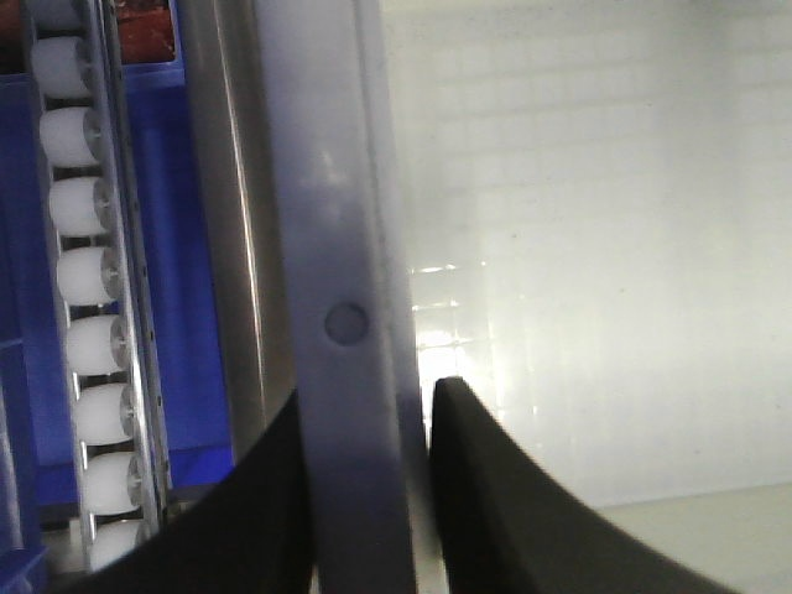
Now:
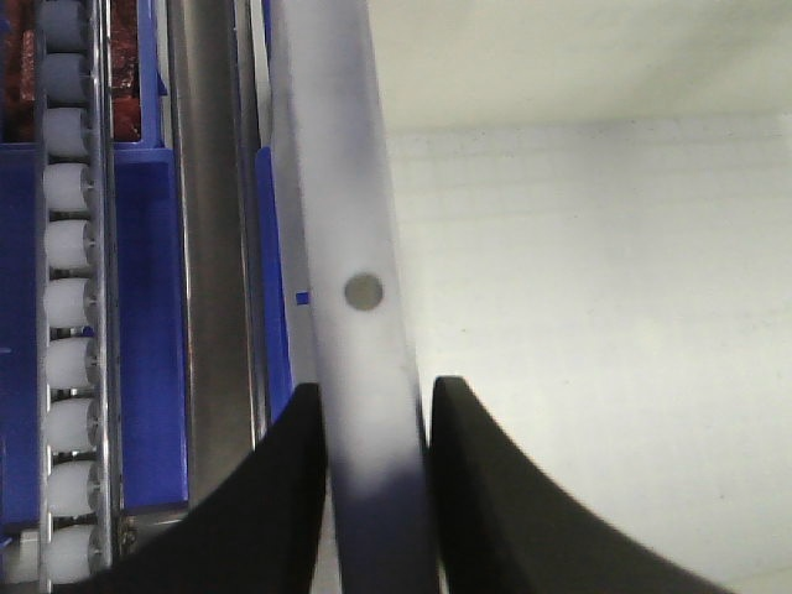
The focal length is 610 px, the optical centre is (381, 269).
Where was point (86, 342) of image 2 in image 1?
[110, 320]
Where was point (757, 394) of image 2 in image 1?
out of view
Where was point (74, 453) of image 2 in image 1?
[111, 443]
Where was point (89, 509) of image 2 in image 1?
[133, 505]
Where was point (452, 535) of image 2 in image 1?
on the gripper
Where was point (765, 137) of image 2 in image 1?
out of view
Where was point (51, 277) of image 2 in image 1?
[64, 248]
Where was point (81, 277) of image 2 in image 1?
[98, 245]
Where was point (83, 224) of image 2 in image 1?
[92, 182]
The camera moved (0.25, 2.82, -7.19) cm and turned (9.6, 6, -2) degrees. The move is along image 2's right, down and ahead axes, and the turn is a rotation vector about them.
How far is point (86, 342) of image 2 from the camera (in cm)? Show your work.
In image 1: (110, 320)
Lens distortion: small
With the camera's turn undone = (110, 320) rotated by (-9.6, -6, 2) degrees = (17, 420)
Disparity in y = 420 - 342 = 78 px
Pixels from centre = 420 - 269 = 151 px
Depth = (focal length · move down - pixels from centre · move ahead) / disparity = (610 · 2.82 - 151 · (-7.19)) / 78 = (1720.2 - (-1085.69)) / 78 = 2805.89 / 78 = 36.0 cm
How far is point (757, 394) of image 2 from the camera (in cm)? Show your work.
In image 1: out of view, so can't triangulate
Estimated depth ≈ 33.0 cm
